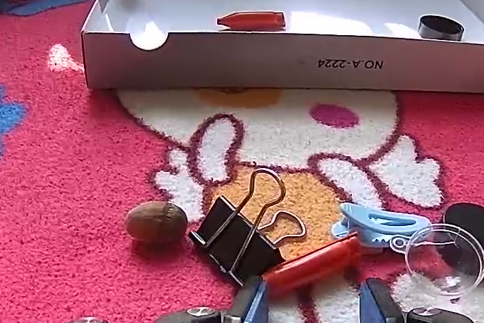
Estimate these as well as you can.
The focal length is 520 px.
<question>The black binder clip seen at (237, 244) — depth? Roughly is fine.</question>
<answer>179 millimeters</answer>
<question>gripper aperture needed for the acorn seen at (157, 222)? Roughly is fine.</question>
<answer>17 millimeters</answer>
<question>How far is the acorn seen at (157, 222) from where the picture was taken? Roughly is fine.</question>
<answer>182 millimeters</answer>
